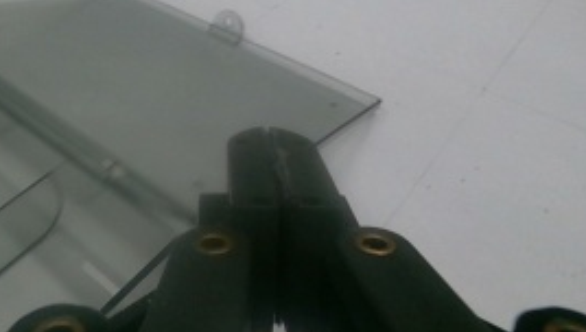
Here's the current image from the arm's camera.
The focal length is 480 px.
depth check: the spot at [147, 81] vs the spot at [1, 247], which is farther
the spot at [147, 81]
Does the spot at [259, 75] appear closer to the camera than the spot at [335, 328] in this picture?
no
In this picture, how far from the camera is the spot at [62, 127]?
19.7 centimeters
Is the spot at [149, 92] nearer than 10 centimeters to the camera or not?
no
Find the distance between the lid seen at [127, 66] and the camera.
22.8 centimeters
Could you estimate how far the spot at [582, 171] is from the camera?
20.7 centimeters
